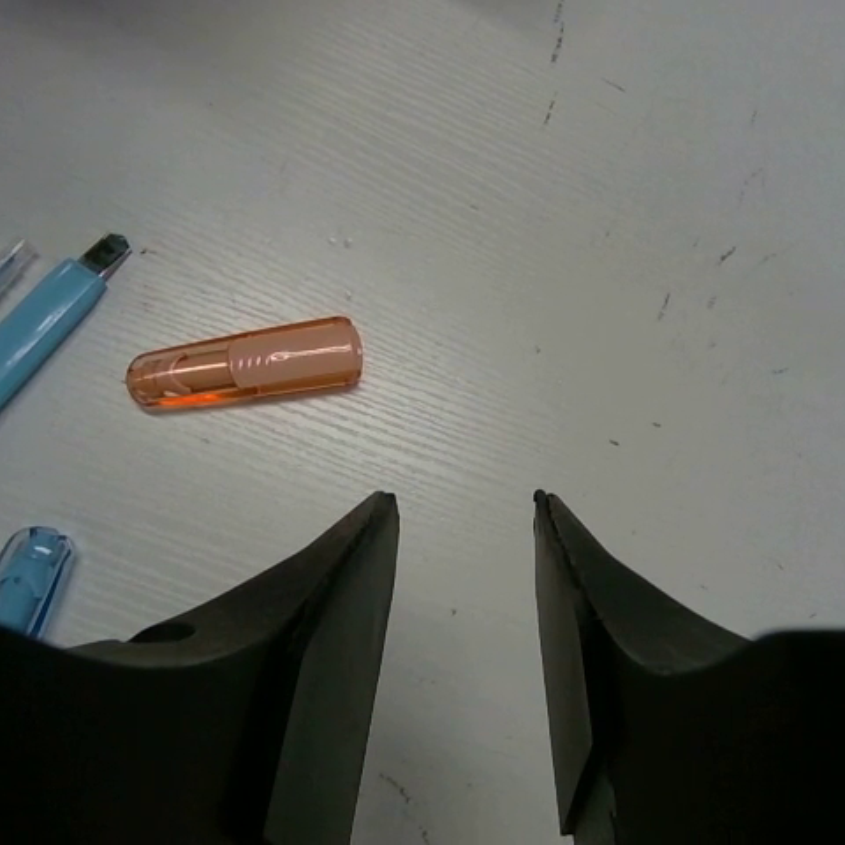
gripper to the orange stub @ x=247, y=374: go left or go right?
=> left
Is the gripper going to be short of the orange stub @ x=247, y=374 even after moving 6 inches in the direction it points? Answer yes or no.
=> no
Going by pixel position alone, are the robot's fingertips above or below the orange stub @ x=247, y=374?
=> below
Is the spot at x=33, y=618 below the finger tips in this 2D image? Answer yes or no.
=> yes
